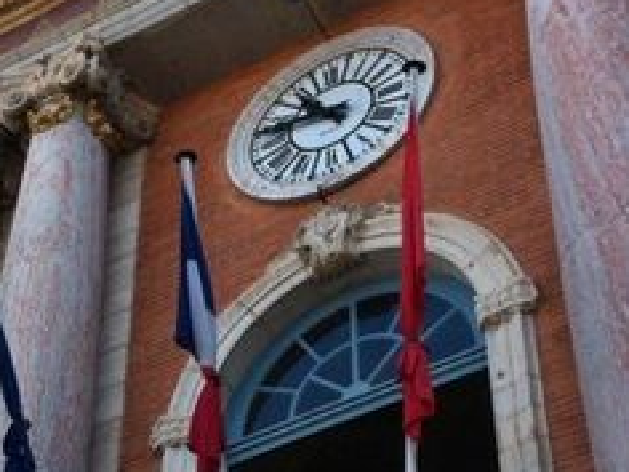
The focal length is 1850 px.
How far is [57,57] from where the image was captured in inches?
655

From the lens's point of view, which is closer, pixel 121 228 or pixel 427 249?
pixel 427 249

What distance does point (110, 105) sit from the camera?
1647 cm

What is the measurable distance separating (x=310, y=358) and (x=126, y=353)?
1649 millimetres

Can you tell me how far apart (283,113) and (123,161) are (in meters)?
1.68

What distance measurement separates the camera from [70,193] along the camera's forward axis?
1550 centimetres

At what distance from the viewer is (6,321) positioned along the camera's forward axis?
14.4m

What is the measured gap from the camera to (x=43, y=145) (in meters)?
16.0

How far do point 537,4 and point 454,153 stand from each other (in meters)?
1.32

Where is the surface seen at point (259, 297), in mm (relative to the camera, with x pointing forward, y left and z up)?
(14268, 422, -473)

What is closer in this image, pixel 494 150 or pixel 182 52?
pixel 494 150

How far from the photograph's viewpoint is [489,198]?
540 inches

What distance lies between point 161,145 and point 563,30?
4.74m

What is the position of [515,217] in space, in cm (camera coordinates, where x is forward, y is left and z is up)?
(1343, -145, 13)

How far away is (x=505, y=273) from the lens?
13.0 m

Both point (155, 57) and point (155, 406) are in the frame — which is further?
point (155, 57)

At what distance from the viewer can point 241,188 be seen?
50.3 ft

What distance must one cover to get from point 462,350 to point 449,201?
128cm

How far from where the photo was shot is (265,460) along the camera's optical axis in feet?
47.6

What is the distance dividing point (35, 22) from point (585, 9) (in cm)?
621

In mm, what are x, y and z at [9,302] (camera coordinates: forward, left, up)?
(14557, 2414, -526)
